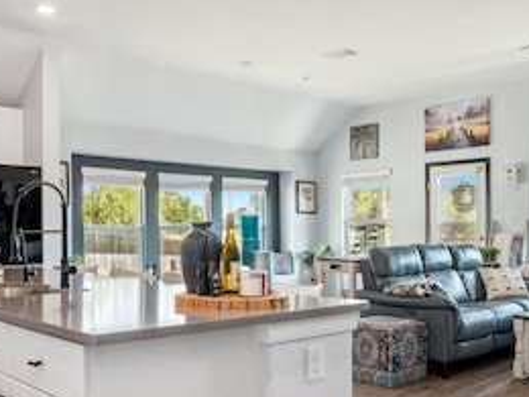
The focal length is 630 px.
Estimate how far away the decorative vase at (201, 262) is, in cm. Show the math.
Edge pixels: (202, 221), (198, 295)
True size ≈ 27.7 cm
Size in pixels = √((202 − 198)² + (295 − 221)²) = 74 px
Depth = focal length × true size / size in pixels = 630 × 27.7 / 74 = 235.8 cm
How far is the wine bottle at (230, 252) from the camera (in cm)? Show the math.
Edge pixels: (230, 213), (230, 291)
True size ≈ 29.3 cm
Size in pixels = 291 − 213 = 78 px
Depth = focal length × true size / size in pixels = 630 × 29.3 / 78 = 236.7 cm
